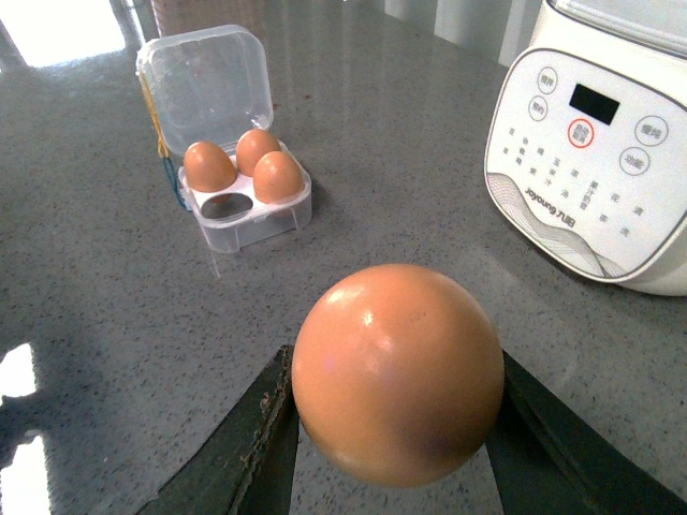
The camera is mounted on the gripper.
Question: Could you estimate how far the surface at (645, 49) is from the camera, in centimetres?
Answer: 21.8

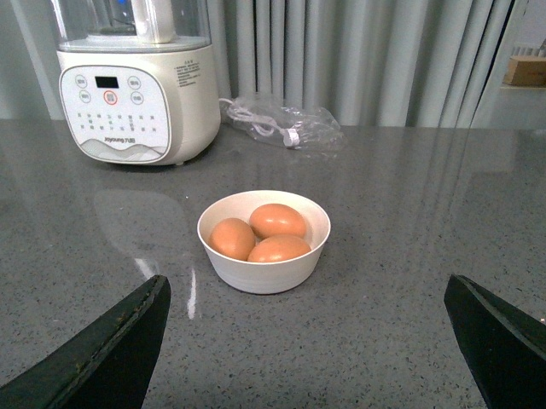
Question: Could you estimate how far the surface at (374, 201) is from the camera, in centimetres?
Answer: 43.7

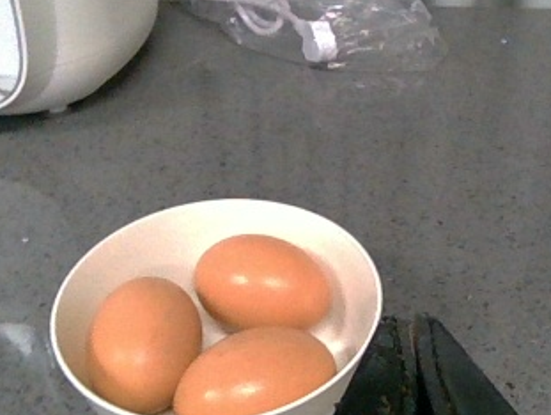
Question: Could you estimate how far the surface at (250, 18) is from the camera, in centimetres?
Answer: 57.9

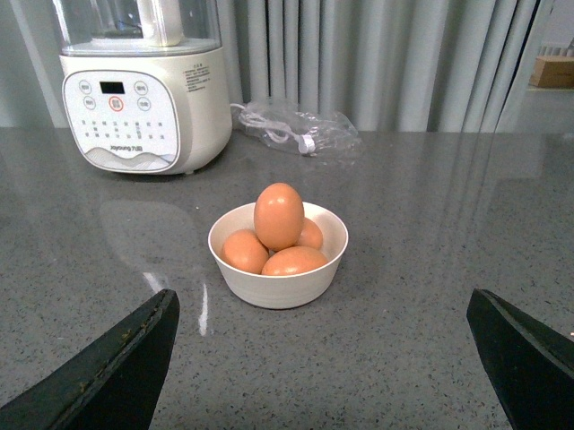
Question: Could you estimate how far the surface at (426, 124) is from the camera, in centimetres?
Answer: 72.1

